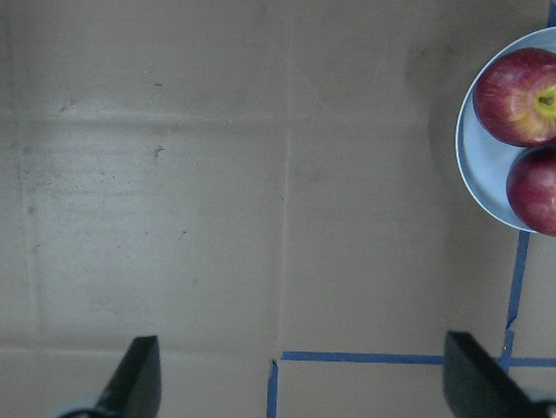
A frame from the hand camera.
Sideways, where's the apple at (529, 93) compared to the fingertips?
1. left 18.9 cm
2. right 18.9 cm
2.

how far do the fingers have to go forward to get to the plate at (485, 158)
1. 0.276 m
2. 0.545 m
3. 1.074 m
1.

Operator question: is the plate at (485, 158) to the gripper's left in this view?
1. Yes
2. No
2.

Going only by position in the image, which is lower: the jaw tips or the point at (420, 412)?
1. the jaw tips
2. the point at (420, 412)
2.

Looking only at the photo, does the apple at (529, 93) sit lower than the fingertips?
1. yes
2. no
2.

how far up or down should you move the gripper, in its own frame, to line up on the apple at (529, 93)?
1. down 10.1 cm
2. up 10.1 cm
2.

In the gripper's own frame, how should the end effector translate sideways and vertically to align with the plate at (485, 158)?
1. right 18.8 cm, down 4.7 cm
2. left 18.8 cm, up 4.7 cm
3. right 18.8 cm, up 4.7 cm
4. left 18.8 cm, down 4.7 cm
3.

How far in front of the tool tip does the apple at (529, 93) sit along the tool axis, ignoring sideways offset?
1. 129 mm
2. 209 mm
2.

